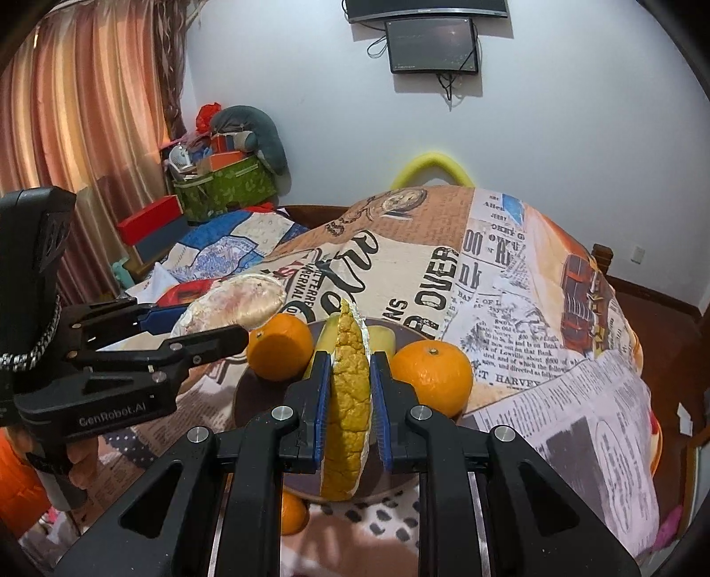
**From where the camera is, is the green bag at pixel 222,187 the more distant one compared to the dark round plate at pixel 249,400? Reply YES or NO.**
YES

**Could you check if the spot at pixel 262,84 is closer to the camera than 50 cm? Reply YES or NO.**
NO

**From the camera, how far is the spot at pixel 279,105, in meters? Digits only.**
1.304

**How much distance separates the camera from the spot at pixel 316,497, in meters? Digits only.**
0.144

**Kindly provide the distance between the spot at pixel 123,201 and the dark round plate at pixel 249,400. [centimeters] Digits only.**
182.8

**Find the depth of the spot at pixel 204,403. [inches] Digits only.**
8.9

